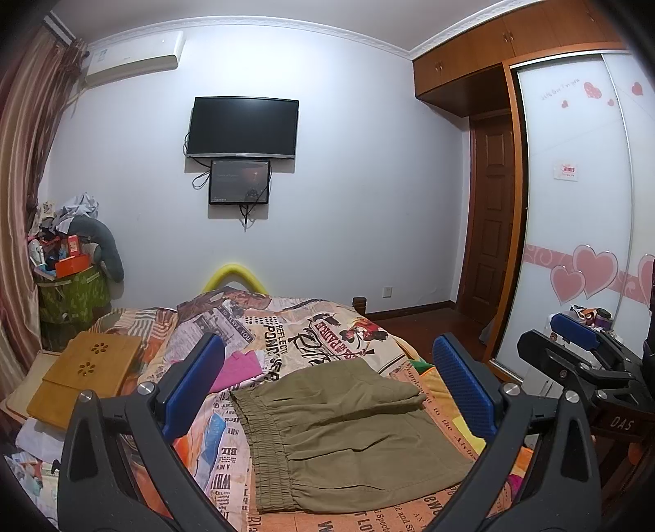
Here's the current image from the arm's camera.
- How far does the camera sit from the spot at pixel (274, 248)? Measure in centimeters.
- 171.7 centimeters
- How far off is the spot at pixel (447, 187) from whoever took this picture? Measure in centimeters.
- 213.8 centimeters
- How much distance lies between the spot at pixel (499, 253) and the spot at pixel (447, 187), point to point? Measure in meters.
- 0.787 meters
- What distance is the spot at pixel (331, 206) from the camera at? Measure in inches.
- 70.5 inches
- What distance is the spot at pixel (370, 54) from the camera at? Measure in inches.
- 62.2 inches
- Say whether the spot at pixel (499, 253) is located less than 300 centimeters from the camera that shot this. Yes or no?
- yes
